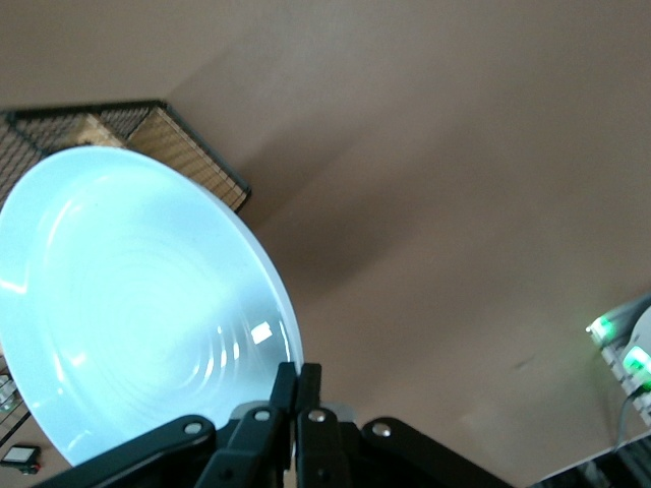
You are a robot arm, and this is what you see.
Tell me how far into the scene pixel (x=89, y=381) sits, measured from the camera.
8.3 inches
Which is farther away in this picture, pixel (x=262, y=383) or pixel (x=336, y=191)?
Pixel (x=336, y=191)
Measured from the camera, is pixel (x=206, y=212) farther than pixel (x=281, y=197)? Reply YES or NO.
NO
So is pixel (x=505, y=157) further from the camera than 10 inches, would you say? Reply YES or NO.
YES
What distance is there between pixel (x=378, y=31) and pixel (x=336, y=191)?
7.6 inches
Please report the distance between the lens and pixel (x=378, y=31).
17.4 inches
